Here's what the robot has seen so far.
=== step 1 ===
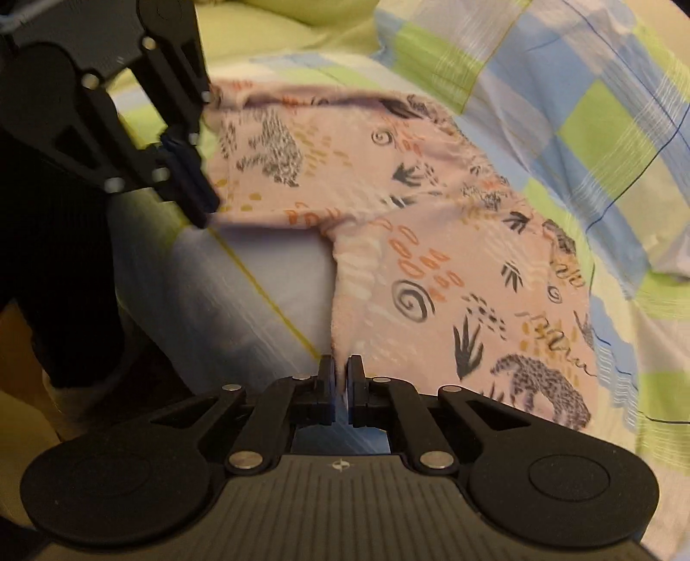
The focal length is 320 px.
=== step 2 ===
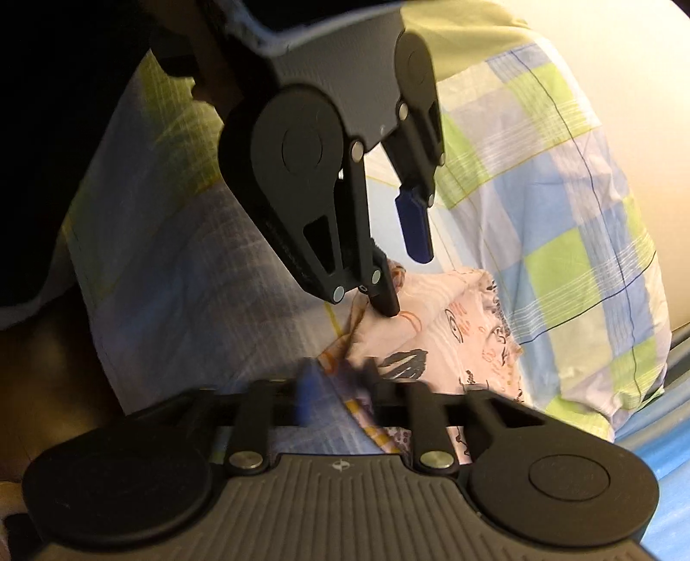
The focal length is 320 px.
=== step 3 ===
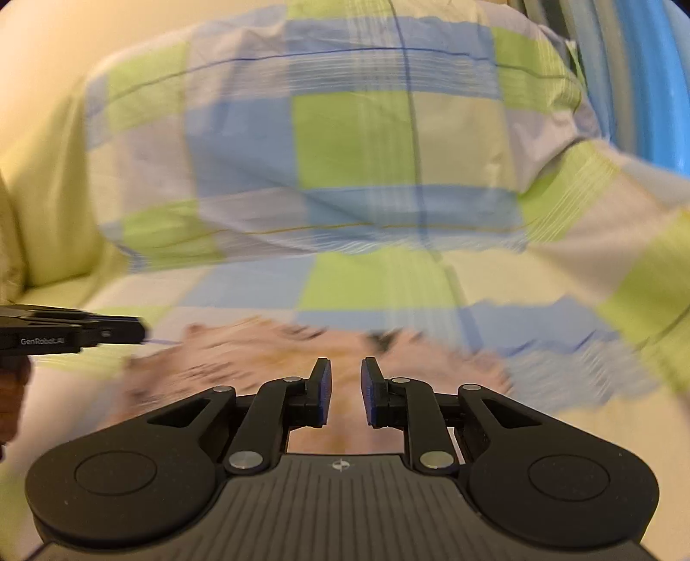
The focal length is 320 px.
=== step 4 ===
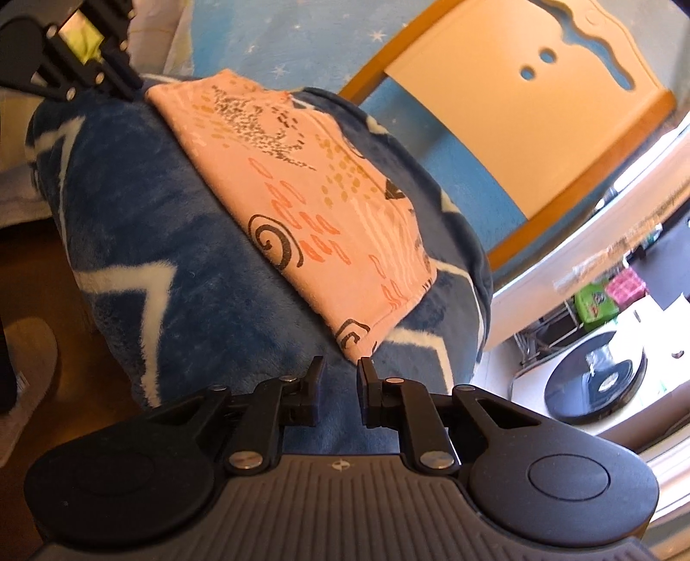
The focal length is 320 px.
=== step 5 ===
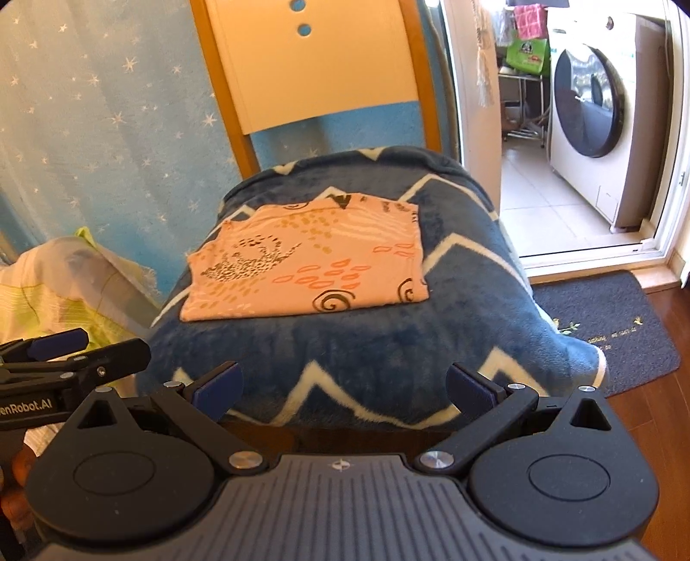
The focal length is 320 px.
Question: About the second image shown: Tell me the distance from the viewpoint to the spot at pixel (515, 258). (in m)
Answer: 0.588 m or so.

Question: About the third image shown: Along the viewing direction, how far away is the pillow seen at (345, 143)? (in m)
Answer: Roughly 0.432 m.

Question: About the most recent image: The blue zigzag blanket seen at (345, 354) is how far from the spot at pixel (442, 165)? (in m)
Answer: Roughly 0.345 m in a straight line.

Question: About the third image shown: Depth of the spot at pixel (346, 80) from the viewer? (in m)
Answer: The depth is 0.398 m.

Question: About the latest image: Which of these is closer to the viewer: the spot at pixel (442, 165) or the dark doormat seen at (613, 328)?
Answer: The spot at pixel (442, 165) is in front.

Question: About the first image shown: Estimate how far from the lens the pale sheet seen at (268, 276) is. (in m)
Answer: Approximately 0.196 m.

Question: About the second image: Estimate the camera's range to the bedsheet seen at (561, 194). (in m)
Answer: It's about 0.520 m away.

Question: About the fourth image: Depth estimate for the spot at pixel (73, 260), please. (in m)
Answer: Estimated at 0.153 m.

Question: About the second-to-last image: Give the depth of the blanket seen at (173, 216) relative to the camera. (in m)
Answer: 0.170 m, roughly.

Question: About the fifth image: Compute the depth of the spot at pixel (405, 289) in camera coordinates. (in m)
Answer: The depth is 0.299 m.

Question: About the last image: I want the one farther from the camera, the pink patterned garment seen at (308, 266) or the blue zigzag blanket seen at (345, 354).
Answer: It would be the pink patterned garment.

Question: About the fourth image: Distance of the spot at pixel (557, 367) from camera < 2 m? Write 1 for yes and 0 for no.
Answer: 1

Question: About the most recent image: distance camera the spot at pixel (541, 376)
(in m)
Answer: 0.234 m, roughly.

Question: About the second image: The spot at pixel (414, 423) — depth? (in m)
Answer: 0.074 m from the camera.

